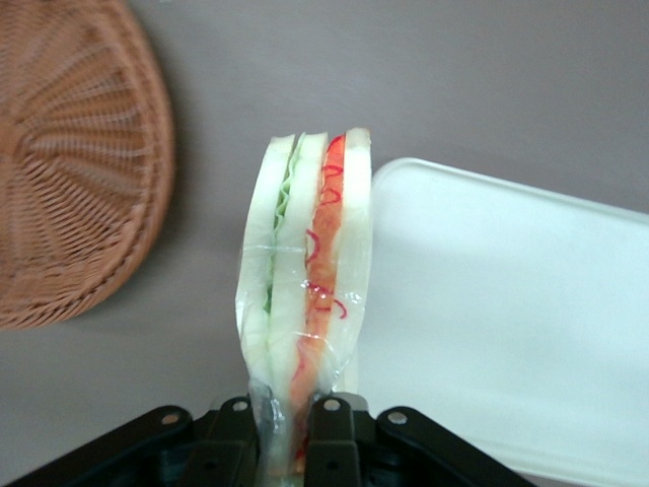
In this image, the round reddish-brown basket seen at (72, 163) is behind the sandwich seen at (305, 273) by roughly 17.4 cm.
From the round reddish-brown basket seen at (72, 163) to the cream tray seen at (507, 314) it is 39.4 cm.
From the lens, point (323, 94) is about 31.7 cm away.
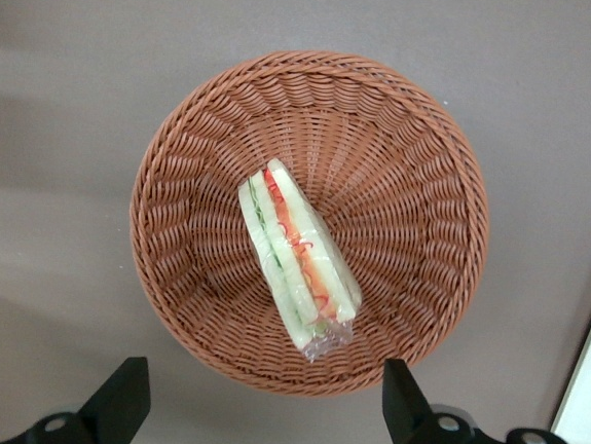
In this image, point (348, 348) is behind the sandwich seen at (296, 255) by roughly 8.9 cm.
From the sandwich seen at (296, 255) to the basket seen at (409, 181) it is 13.3 cm.
From the lens, the basket seen at (409, 181) is about 35.1 cm away.
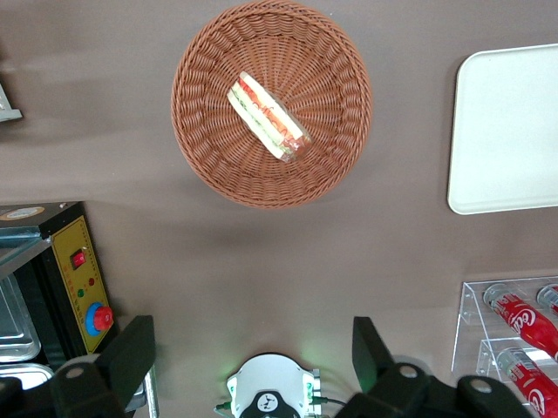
In this image, point (107, 232) is behind point (89, 380) by roughly 51.6 cm.
From the sandwich seen at (268, 117) to point (107, 232) it is 38.0 cm.
From the lens, point (506, 89) is about 53.3 cm away.
